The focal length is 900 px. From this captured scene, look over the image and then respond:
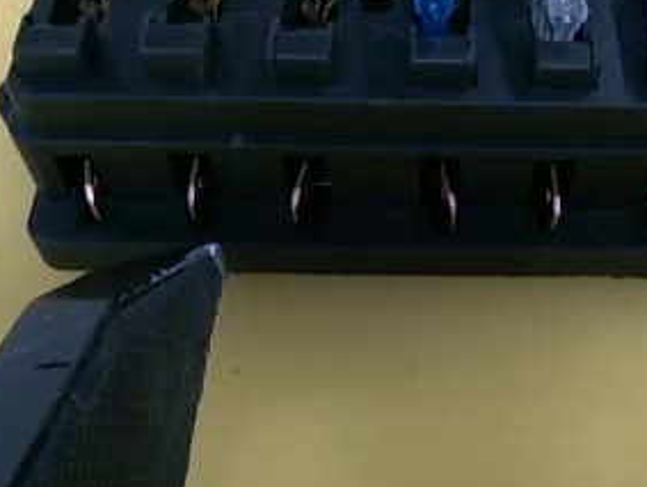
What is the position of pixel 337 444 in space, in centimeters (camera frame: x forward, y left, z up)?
(11.3, -0.2, -2.5)

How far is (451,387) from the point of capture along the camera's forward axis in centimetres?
11.6

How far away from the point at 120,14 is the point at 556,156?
0.059m

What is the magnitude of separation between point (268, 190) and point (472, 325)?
0.033 m

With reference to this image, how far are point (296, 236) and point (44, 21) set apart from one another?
4.2cm

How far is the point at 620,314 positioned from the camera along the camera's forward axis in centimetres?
11.9

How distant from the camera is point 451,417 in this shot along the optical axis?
11.4cm

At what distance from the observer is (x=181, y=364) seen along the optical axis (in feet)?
0.300

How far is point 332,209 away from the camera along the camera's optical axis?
0.121 meters

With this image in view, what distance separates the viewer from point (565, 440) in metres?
0.110

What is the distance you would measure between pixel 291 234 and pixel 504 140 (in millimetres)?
31

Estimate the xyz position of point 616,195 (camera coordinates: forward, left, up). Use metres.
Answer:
(0.114, -0.038, 0.006)

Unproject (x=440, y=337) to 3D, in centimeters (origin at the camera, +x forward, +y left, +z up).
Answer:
(12.0, -1.6, -1.2)

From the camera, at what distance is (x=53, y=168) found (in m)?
0.120

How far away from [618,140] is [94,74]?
65 millimetres

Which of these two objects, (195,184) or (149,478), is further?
(195,184)

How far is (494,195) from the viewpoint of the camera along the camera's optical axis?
0.383ft

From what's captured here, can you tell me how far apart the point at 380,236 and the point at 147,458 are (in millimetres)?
48

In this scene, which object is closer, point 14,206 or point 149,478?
point 149,478

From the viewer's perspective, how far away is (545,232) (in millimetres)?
116
